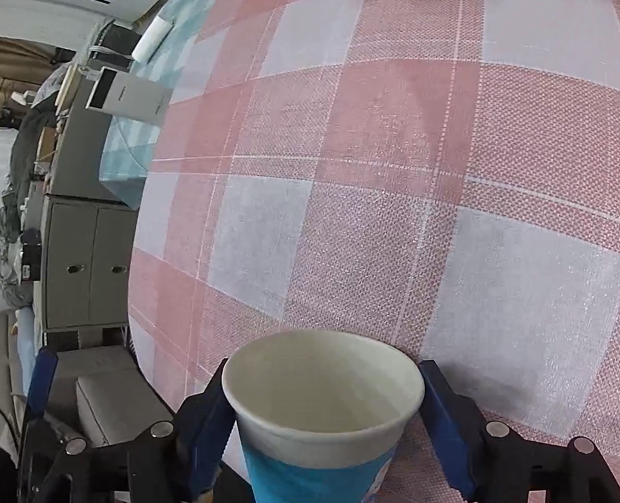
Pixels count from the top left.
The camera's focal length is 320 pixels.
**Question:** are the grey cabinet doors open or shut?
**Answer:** the cabinet doors look shut.

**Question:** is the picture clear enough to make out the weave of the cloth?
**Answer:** yes, the weave shows up pretty clearly in the nearer part of the cloth.

**Question:** Can you measure the point at 454,478 to the pink checked table at 418,138? Reply in plain English.
**Answer:** A straight line from the point at 454,478 to the pink checked table at 418,138 would be 12.9 cm long.

**Question:** Is it the point at 193,90 or the pink checked table at 418,138 that's farther from the camera? Reply in plain English.
**Answer:** Of the pair the point at 193,90 and the pink checked table at 418,138, the one farther out is the point at 193,90.

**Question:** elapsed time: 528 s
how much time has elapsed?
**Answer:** 528 s

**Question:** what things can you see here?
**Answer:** paper cup, checked tablecloth, gripper, grey cabinet, cushioned seat

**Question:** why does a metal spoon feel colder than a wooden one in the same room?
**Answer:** metal conducts heat away from your hand faster than wood does.

